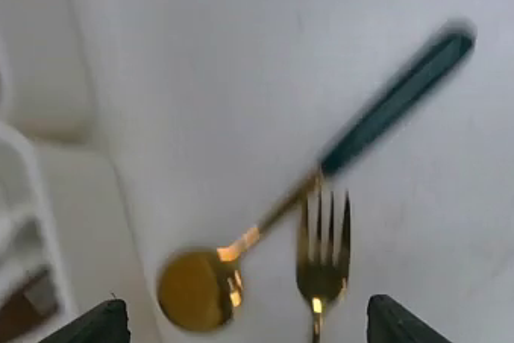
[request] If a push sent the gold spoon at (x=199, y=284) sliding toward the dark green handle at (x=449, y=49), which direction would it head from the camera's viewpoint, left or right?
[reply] right
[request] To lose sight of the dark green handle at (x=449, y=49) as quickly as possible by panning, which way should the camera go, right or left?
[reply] left
